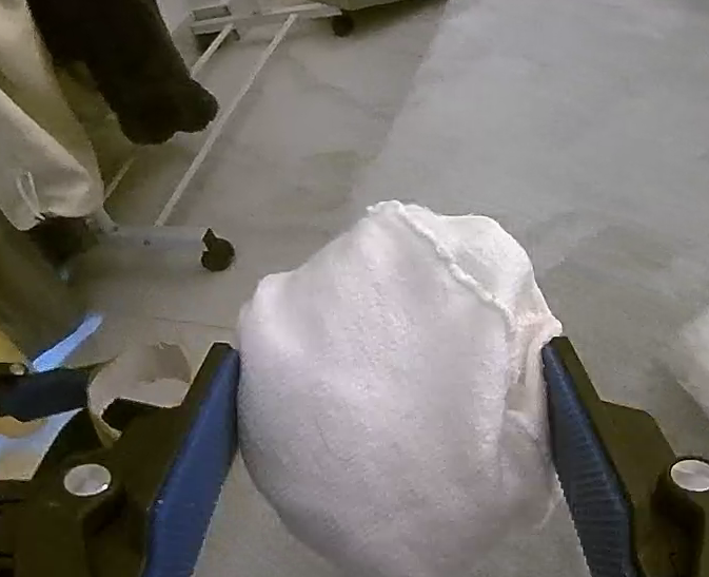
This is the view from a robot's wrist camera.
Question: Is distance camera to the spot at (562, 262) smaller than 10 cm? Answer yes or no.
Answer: No

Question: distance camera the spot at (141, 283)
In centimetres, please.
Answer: 96.5 cm

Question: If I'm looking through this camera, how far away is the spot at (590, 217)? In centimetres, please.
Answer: 25.1 cm

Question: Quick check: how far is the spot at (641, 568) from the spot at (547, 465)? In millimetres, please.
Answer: 40 mm

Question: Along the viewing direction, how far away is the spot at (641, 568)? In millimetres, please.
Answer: 67 mm

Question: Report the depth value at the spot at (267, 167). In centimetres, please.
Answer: 106.4 cm

